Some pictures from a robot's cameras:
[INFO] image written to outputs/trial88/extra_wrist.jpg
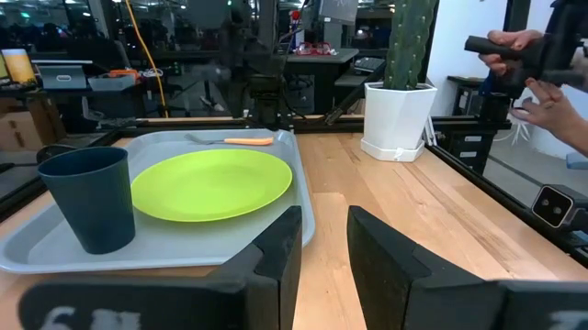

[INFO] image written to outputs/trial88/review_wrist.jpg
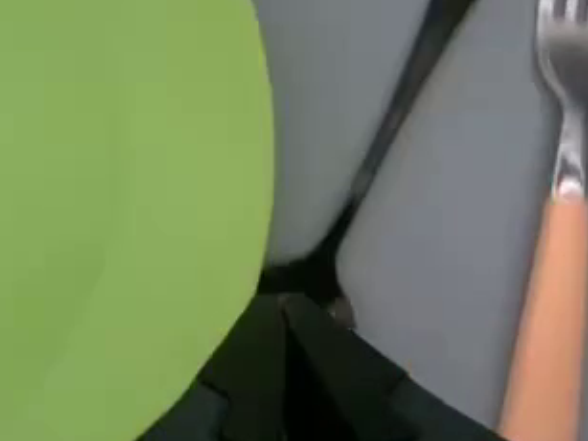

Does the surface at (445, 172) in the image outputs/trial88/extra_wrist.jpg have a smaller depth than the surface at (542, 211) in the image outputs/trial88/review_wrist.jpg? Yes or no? No
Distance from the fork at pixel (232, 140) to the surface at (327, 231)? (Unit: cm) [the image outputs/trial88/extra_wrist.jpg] 36.8 centimeters
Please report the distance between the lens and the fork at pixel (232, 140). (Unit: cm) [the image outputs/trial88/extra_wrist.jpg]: 66.3 centimeters
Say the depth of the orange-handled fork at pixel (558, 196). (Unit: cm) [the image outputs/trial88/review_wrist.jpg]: 17.3 centimeters
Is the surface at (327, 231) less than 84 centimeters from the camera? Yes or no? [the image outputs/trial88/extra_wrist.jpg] Yes
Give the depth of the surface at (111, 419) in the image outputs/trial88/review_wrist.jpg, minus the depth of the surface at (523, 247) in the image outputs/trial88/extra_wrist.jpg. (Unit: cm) -19.6 centimeters
